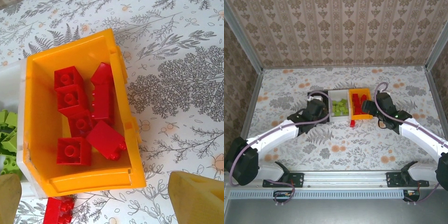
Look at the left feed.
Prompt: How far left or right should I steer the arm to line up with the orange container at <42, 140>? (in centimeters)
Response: 6.1 cm to the left

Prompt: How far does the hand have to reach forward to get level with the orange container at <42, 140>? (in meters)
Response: 0.116 m

